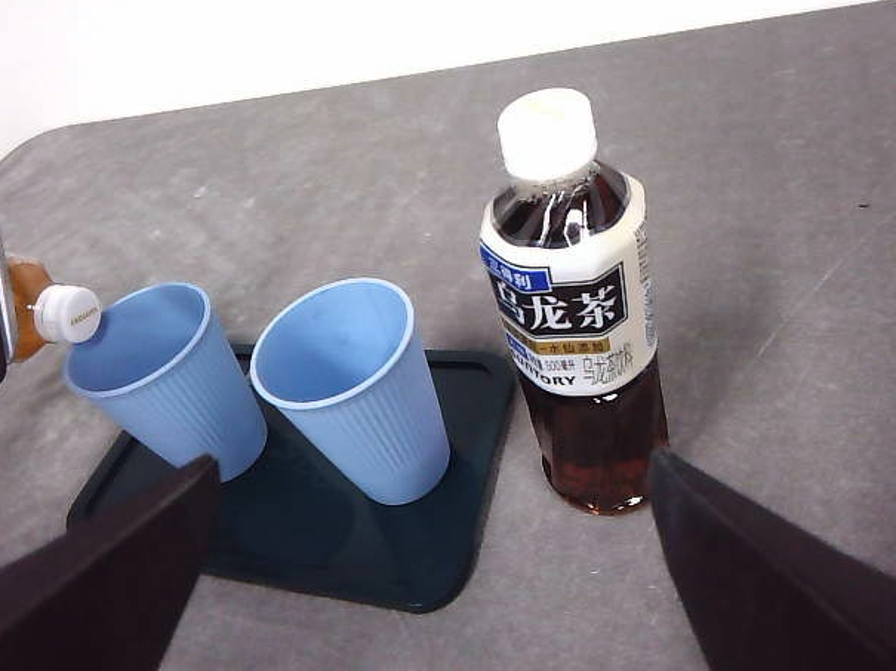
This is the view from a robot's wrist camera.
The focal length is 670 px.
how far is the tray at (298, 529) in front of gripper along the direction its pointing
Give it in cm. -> around 20 cm
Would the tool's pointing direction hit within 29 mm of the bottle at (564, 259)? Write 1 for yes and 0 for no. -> 0
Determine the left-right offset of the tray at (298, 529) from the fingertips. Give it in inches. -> left 3 in
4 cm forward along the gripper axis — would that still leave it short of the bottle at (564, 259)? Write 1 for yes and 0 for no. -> 1
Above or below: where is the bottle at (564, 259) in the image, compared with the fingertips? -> above
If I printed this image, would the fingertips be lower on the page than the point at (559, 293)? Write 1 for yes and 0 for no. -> 1
